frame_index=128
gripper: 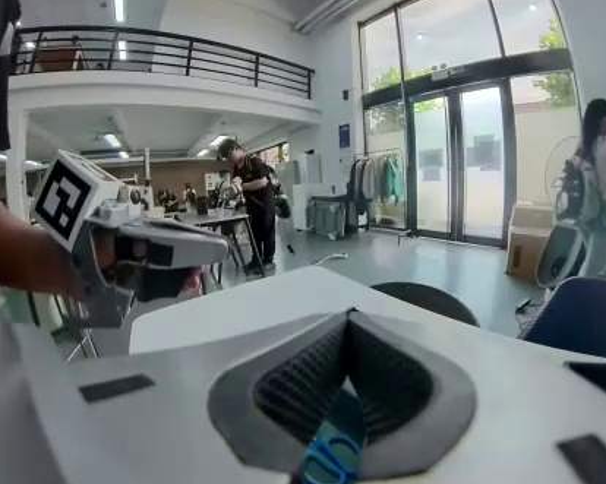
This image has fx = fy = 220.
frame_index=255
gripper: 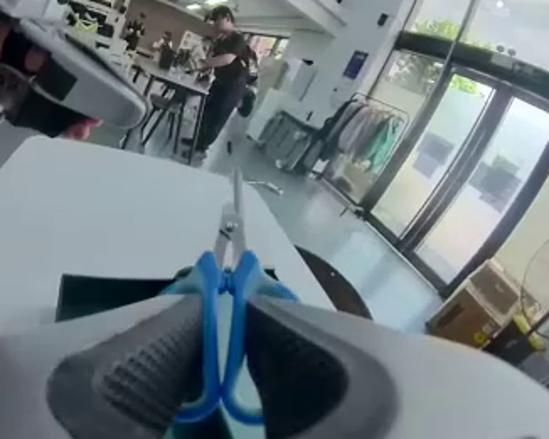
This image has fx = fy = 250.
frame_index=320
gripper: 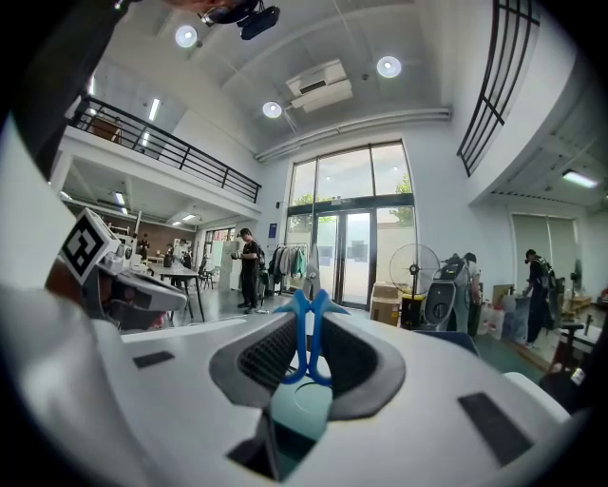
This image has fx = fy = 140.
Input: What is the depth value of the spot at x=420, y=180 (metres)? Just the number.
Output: 2.86
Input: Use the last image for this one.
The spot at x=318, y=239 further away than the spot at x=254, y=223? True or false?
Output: false
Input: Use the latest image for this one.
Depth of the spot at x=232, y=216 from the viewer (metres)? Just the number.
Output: 5.45
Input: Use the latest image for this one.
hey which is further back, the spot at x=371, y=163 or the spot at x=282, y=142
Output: spot at x=282, y=142
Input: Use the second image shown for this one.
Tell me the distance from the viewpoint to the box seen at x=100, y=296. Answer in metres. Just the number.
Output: 0.24
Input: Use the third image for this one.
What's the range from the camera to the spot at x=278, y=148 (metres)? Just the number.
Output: 4.71
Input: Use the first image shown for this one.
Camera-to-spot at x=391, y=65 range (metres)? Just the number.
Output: 3.18
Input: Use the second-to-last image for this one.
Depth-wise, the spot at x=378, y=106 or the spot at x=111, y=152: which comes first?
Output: spot at x=111, y=152
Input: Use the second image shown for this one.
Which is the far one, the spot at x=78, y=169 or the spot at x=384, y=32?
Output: spot at x=384, y=32
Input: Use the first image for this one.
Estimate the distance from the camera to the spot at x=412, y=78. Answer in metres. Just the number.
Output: 2.92
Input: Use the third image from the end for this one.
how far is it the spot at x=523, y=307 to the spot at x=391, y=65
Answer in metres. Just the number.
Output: 4.51
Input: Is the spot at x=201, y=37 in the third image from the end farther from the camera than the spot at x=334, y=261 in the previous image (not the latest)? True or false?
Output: true
